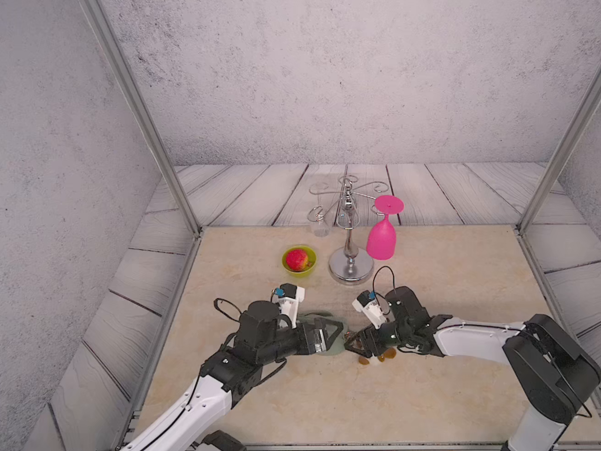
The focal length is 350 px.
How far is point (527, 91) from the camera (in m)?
0.913
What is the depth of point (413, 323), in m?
0.737
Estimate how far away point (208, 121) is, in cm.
97.4
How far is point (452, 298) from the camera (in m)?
1.042
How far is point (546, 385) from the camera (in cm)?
46.8
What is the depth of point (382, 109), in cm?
94.8
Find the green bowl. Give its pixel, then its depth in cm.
(311, 256), 109.9 cm
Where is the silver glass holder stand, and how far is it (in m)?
(351, 265), 1.113 m
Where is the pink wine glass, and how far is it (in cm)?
(381, 240), 95.1 cm
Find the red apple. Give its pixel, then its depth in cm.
(296, 259), 106.8 cm
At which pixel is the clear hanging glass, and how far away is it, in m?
(320, 224), 1.063 m
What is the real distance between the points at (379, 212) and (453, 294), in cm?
39.8
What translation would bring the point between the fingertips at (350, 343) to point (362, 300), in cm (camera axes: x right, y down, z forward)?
2.7, -11.6, -4.8
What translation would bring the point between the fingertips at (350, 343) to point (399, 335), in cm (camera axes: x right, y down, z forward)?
10.8, -4.5, -10.0
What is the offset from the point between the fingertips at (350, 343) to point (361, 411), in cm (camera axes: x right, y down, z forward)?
2.4, 15.2, -4.7
